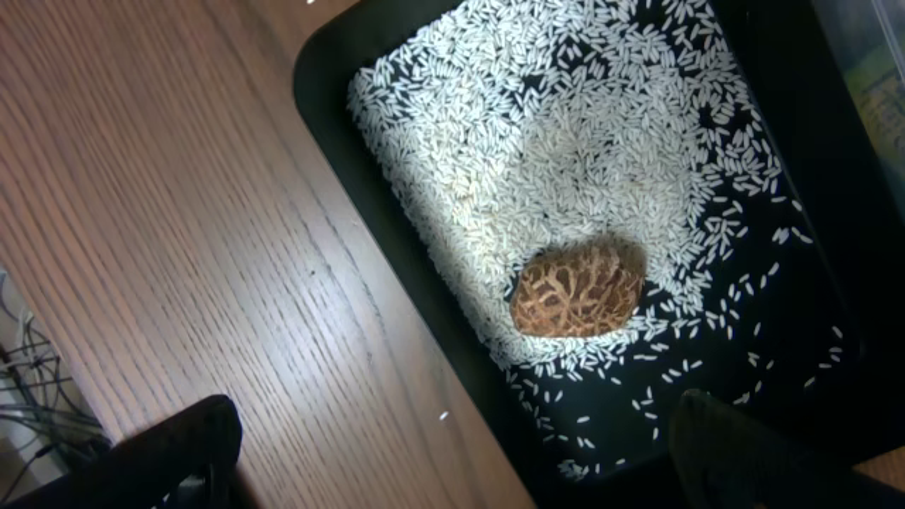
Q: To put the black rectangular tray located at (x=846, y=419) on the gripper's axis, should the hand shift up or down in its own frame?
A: down
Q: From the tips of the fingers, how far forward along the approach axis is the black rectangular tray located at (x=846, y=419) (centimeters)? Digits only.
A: 9.5
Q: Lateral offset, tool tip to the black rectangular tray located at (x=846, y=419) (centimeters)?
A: 19.2 right
